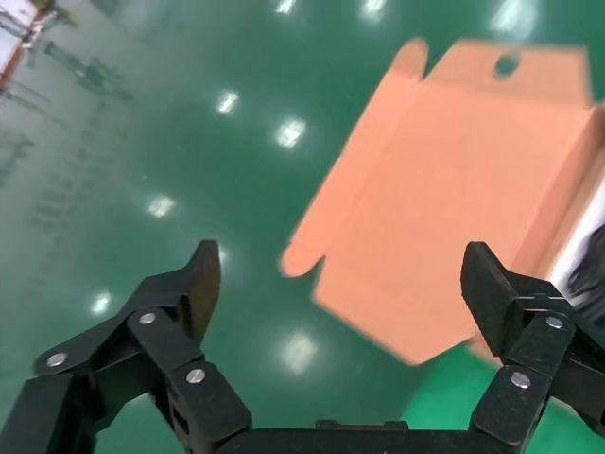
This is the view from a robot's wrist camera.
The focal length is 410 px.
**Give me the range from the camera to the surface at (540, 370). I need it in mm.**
87 millimeters or so.

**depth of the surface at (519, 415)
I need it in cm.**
That's 7.5 centimeters.

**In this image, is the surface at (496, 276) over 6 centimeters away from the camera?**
yep

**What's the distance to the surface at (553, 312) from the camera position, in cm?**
Looks like 10.9 centimeters.

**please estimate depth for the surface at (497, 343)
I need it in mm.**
It's about 128 millimeters away.

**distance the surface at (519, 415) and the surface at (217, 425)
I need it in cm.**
~5.7 centimeters

